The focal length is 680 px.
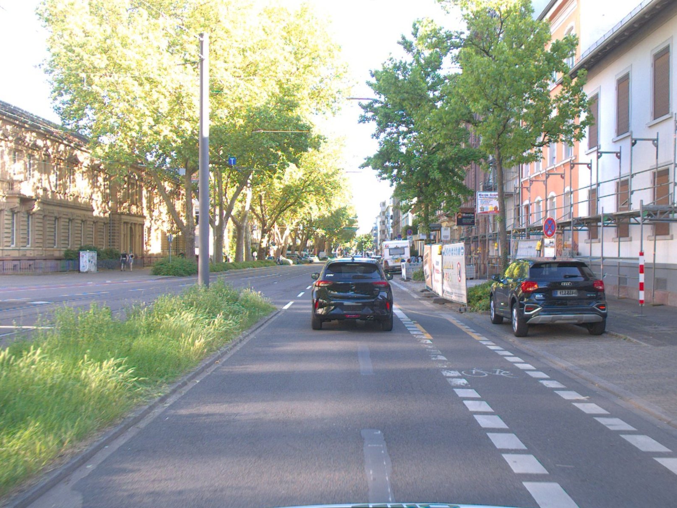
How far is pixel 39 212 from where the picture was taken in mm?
51855

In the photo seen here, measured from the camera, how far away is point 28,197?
48.5 m

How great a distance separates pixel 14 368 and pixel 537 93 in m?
15.3

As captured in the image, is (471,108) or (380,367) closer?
(380,367)

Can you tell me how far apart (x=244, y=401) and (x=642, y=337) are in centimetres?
833

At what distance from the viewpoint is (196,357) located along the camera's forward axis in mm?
9237

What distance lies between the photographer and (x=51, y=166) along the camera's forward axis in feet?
180

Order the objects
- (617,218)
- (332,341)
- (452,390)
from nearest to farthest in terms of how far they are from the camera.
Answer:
(452,390), (332,341), (617,218)

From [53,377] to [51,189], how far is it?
5270cm

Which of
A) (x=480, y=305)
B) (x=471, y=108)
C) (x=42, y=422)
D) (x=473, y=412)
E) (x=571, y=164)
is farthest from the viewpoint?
(x=571, y=164)

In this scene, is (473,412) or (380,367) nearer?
(473,412)

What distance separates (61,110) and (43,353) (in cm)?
4474

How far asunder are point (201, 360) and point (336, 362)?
196 cm

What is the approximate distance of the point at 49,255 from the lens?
5460 cm

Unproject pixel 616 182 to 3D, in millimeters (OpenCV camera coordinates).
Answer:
(9311, -2278, 22493)

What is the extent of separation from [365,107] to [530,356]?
31228 millimetres

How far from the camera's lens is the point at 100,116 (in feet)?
149

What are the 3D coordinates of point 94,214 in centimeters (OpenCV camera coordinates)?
(-2218, -341, 6338)

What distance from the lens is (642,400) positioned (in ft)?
24.6

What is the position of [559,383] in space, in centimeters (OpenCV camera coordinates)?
(276, 155, 843)

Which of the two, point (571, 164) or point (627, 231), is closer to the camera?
point (627, 231)

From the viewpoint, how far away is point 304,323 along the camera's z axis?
15.4 meters

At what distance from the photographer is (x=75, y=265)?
2150 inches
